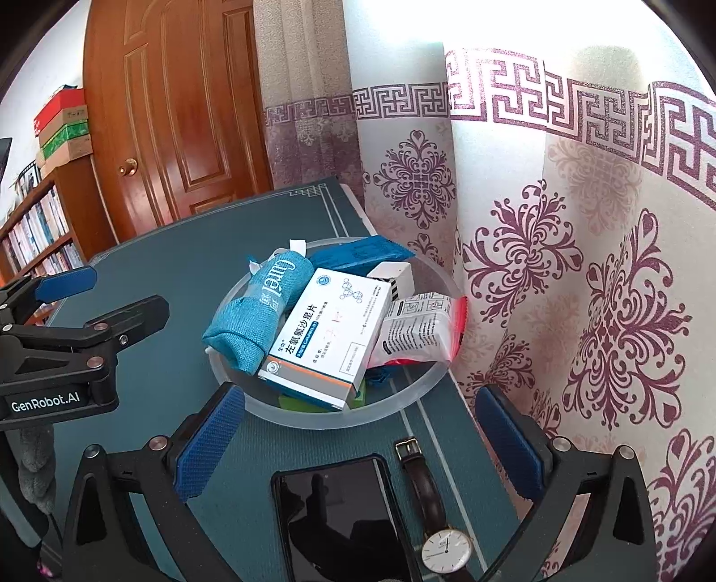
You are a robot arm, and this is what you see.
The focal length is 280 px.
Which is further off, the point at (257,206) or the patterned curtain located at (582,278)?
the point at (257,206)
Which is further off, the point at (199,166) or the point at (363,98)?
the point at (199,166)
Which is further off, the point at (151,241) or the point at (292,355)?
the point at (151,241)
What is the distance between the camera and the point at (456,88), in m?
0.119 metres
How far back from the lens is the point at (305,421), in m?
0.153 metres
